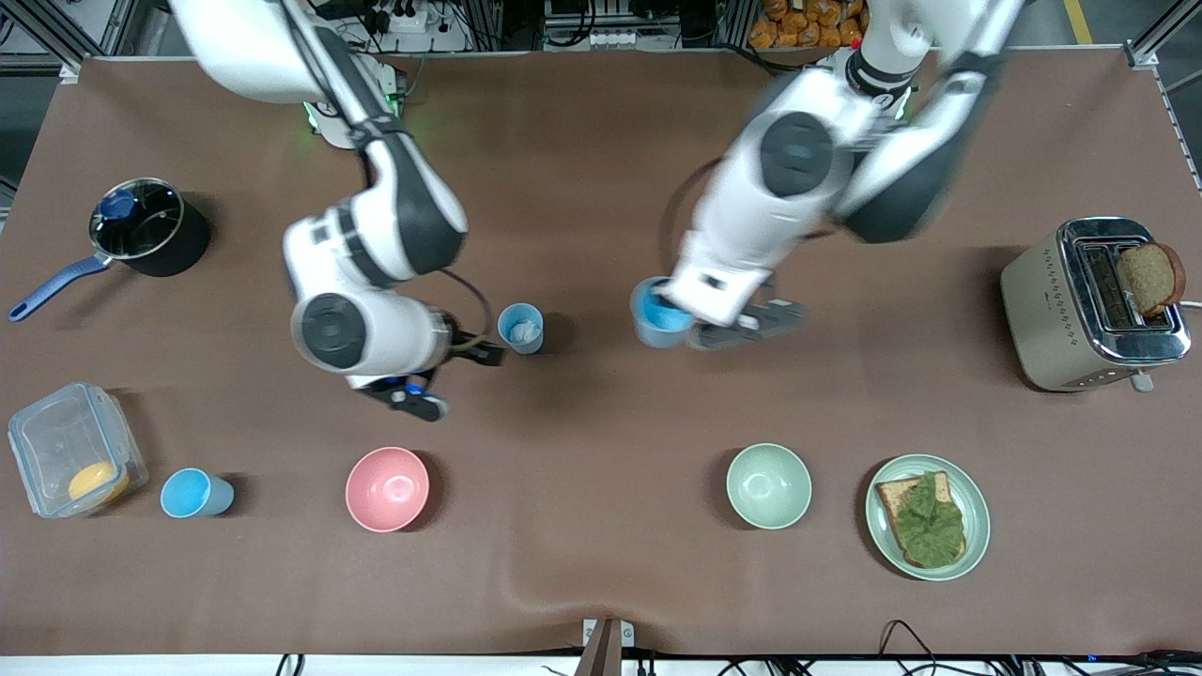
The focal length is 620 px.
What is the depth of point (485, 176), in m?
1.245
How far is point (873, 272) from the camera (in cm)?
115.9
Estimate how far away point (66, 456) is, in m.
1.061
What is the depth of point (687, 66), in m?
1.323
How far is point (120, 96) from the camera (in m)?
1.336
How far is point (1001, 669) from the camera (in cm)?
93.4
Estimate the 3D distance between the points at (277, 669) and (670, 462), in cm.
69.3
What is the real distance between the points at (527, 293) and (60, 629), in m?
0.915
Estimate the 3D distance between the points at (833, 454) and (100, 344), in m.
1.334
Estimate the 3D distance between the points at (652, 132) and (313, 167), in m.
0.698
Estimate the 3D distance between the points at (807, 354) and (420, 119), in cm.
91.6
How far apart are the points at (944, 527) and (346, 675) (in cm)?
95.7
